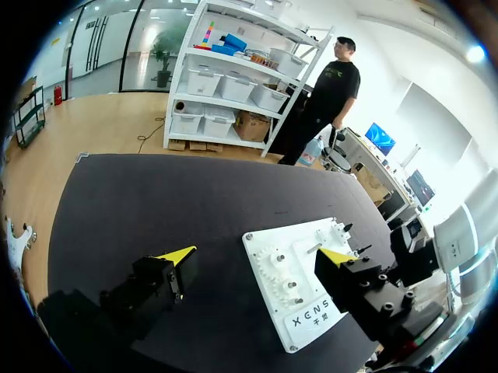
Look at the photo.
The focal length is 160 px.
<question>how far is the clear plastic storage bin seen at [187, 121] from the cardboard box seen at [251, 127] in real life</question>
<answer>62.1 cm</answer>
